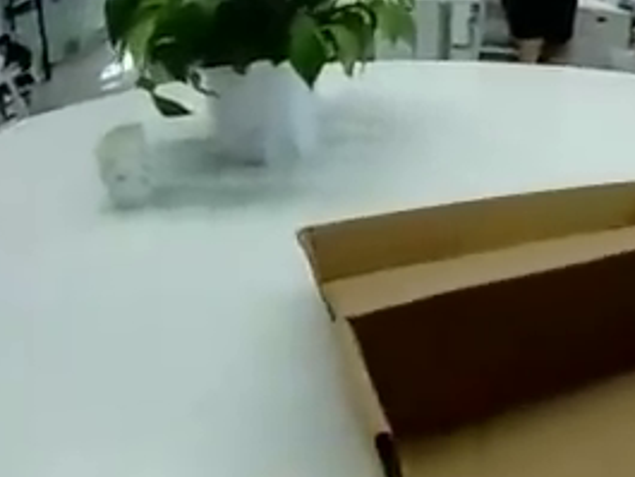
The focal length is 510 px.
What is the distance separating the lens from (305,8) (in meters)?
0.487

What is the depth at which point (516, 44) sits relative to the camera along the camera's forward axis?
2.622 m

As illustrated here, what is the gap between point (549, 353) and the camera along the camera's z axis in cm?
23.9

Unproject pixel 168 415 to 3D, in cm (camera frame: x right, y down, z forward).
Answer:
(-9.9, 10.3, 29.5)

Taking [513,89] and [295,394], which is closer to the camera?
[295,394]

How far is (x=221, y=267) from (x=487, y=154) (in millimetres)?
324

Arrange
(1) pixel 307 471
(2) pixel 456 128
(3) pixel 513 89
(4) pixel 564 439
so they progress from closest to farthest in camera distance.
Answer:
(4) pixel 564 439 < (1) pixel 307 471 < (2) pixel 456 128 < (3) pixel 513 89

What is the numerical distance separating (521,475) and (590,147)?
1.549 ft

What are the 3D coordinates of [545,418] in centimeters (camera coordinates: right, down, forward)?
(11.6, 9.5, 23.3)

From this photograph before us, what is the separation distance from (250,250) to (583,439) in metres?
0.311

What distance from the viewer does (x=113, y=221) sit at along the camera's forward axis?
1.830 ft

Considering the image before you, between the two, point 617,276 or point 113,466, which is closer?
point 617,276

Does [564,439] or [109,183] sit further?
[109,183]

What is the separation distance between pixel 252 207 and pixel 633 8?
11.011 ft

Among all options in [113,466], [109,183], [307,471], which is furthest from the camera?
[109,183]

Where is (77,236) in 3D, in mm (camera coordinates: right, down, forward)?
(-288, -11, 551)

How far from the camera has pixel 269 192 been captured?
0.540m

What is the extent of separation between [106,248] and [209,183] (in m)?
0.147

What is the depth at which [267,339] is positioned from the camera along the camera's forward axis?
33.9cm

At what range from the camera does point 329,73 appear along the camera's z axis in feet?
3.420

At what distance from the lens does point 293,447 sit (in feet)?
0.849

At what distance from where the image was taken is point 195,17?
1.550ft

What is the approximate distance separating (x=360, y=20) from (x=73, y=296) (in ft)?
1.342
